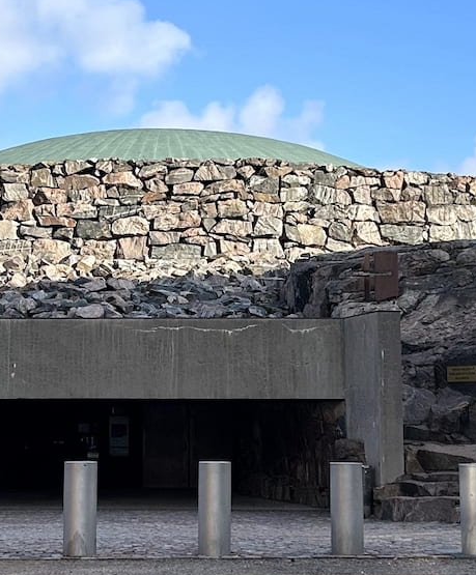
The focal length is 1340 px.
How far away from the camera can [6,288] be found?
27.6m

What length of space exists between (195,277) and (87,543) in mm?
15414

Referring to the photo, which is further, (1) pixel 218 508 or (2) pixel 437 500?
(2) pixel 437 500

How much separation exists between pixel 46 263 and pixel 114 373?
9.19 m

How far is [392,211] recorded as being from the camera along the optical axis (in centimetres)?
3198

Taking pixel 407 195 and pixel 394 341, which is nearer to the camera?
pixel 394 341

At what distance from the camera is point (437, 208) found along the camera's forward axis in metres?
32.4

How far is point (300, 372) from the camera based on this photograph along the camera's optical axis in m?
20.5

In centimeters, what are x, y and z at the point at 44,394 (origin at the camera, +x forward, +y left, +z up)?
(2026, 293, -162)

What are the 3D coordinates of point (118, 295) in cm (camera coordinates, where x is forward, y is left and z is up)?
(2675, 238, -17)

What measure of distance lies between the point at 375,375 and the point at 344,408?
199 cm

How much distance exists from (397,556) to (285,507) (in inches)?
328

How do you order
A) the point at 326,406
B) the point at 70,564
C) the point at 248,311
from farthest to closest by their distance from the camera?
the point at 248,311
the point at 326,406
the point at 70,564

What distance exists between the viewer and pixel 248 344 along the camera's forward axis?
67.0 ft

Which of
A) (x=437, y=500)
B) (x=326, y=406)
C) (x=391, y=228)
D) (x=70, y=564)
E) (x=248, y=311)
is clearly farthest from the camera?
(x=391, y=228)

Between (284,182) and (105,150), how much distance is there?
25.0ft

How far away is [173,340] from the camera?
2042cm

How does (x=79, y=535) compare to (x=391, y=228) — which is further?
(x=391, y=228)

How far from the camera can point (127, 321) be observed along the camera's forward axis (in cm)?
2031

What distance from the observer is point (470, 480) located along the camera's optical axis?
1342 cm

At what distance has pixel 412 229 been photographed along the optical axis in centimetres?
3183

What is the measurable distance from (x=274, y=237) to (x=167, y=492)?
725 centimetres

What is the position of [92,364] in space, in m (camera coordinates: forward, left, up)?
(20.34, 2.20, -1.16)
